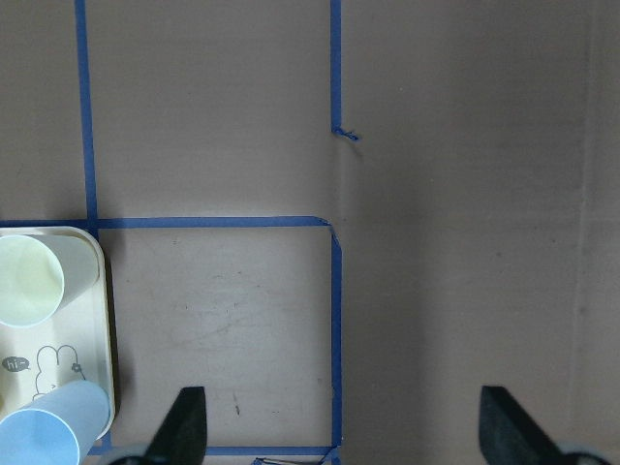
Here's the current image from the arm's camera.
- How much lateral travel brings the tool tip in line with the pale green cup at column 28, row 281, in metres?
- It comes to 0.28 metres left.
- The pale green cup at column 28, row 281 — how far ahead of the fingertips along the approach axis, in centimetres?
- Looks like 26 centimetres.
